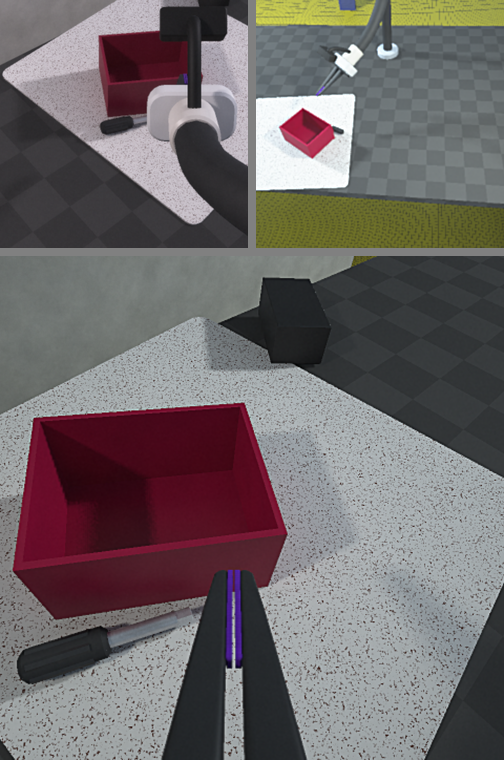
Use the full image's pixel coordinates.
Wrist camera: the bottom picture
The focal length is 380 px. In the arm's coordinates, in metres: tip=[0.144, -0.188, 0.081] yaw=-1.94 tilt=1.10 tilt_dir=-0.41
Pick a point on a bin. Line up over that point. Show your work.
Bin: pixel (141, 504)
Spot straight below the gripper: (218, 655)
Offset right in the picture ≈ -0.064 m
Offset up in the picture ≈ 0.112 m
Picture right, in the arm's axes = (cos(yaw), sin(yaw)) = (cos(-1.94), sin(-1.94)) = (-0.361, -0.933)
Picture up, in the arm's axes = (-sin(yaw), cos(yaw)) = (0.933, -0.361)
Move = offset right × picture right + offset up × picture up = -0.064 × (-0.361, -0.933) + 0.112 × (0.933, -0.361) = (0.128, 0.019) m
Goal = tip + move = (0.144, -0.188) + (0.128, 0.019) = (0.272, -0.169) m
Distance to move = √(0.128² + 0.019²) = 0.129 m
Lined up before the move (within 0.02 m)? 0.129 ≥ 0.02, so no
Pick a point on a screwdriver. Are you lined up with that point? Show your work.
Screwdriver: pixel (88, 647)
Spot straight below the gripper: (218, 655)
Offset right in the picture ≈ -0.075 m
Offset up in the picture ≈ -0.002 m
Picture right, in the arm's axes = (cos(yaw), sin(yaw)) = (cos(-1.94), sin(-1.94)) = (-0.361, -0.933)
Picture up, in the arm's axes = (-sin(yaw), cos(yaw)) = (0.933, -0.361)
Move = offset right × picture right + offset up × picture up = -0.075 × (-0.361, -0.933) + (-0.002) × (0.933, -0.361) = (0.025, 0.071) m
Goal = tip + move = (0.144, -0.188) + (0.025, 0.071) = (0.169, -0.117) m
Distance to move = √(0.025² + 0.071²) = 0.075 m
Lined up (within 0.02 m)? 0.075 ≥ 0.02, so no
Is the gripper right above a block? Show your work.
Block: pixel (292, 321)
Spot straight below the gripper: (218, 655)
Offset right in the picture ≈ 0.067 m
Offset up in the picture ≈ 0.324 m
Picture right, in the arm's axes = (cos(yaw), sin(yaw)) = (cos(-1.94), sin(-1.94)) = (-0.361, -0.933)
Picture up, in the arm's axes = (-sin(yaw), cos(yaw)) = (0.933, -0.361)
Move = offset right × picture right + offset up × picture up = 0.067 × (-0.361, -0.933) + 0.324 × (0.933, -0.361) = (0.278, -0.179) m
Goal = tip + move = (0.144, -0.188) + (0.278, -0.179) = (0.422, -0.367) m
Distance to move = √(0.278² + (-0.179)²) = 0.331 m
Lined up (within 0.02 m)? 0.331 ≥ 0.02, so no
